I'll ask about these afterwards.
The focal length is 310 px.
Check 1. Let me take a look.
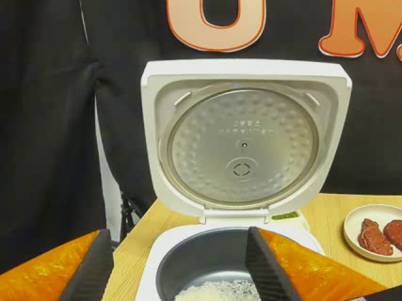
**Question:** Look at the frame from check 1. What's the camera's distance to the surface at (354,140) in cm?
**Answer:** 76.1 centimeters

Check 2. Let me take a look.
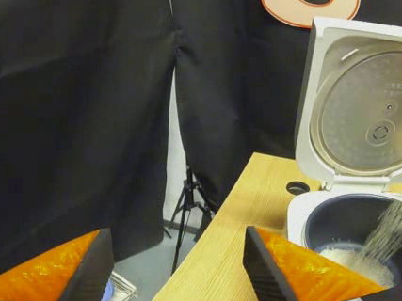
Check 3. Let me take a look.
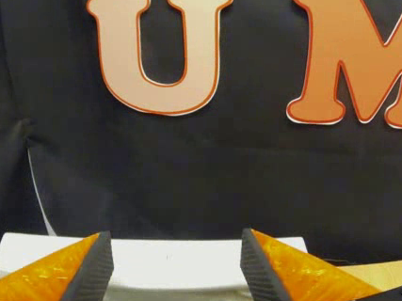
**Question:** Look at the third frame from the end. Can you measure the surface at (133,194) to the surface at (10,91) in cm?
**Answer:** 71.7 centimeters

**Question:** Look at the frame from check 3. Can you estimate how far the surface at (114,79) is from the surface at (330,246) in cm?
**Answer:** 72.5 centimeters

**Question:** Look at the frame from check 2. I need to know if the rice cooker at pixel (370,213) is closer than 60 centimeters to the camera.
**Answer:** yep

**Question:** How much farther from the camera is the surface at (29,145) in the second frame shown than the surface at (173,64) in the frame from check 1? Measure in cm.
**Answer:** 19.6 centimeters

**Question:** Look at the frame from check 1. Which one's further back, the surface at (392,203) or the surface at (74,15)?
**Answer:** the surface at (74,15)

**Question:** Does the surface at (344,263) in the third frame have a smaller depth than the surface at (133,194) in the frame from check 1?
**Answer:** yep

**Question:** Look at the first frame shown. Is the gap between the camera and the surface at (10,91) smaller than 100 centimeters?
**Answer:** yep

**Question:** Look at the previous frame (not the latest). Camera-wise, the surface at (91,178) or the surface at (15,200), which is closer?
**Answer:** the surface at (15,200)

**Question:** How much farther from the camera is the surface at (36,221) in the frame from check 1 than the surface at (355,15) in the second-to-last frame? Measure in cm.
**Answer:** 13.3 centimeters

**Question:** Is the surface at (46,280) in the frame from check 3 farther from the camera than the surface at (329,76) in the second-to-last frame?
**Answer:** nope

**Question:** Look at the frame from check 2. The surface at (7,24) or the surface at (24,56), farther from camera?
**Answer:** the surface at (24,56)

